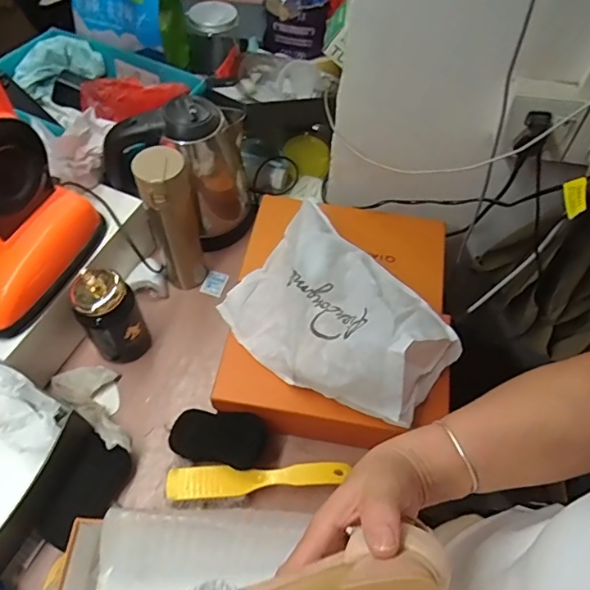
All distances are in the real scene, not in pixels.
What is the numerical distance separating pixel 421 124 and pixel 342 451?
17.99 inches

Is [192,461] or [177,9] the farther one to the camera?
[177,9]

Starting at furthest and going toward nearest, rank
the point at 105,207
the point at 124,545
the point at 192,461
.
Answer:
the point at 105,207 → the point at 192,461 → the point at 124,545

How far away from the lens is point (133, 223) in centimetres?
75.7

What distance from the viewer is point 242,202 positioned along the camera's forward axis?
2.784ft

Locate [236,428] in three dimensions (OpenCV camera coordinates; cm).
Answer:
(-7.7, 17.5, 65.1)

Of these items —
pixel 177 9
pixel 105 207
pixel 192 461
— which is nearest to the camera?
pixel 192 461

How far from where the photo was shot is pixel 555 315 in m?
0.749

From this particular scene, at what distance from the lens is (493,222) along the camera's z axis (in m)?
0.816

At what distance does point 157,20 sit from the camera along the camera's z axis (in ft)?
2.827

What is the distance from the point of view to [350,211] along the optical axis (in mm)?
781

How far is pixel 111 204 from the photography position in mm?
752

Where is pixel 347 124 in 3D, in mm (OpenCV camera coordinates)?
(73, -237, 692)

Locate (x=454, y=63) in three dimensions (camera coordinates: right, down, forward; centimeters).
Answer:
(22.0, -32.0, 68.5)

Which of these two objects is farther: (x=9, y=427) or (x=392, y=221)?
(x=392, y=221)

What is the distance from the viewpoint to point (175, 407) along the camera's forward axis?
0.694 m

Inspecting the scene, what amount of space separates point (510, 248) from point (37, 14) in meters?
1.490

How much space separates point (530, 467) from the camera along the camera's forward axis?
37.8 cm

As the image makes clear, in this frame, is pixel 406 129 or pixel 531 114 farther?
pixel 406 129

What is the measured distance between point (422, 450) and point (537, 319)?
0.483 m

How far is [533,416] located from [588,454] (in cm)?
5.1

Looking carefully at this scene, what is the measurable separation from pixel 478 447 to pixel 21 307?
21.35 inches
